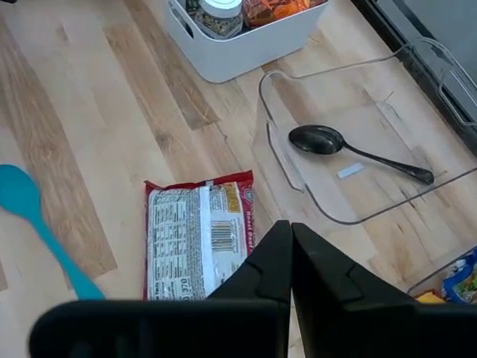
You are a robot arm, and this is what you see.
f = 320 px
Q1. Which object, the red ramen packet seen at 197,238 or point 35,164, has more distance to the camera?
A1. point 35,164

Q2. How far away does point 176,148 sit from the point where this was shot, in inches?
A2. around 15.4 in

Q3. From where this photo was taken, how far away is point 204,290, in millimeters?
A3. around 293 mm

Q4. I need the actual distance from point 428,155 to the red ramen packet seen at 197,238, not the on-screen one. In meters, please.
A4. around 0.347 m

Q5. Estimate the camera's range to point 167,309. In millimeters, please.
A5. around 35 mm

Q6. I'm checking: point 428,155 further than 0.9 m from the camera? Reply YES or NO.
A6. NO

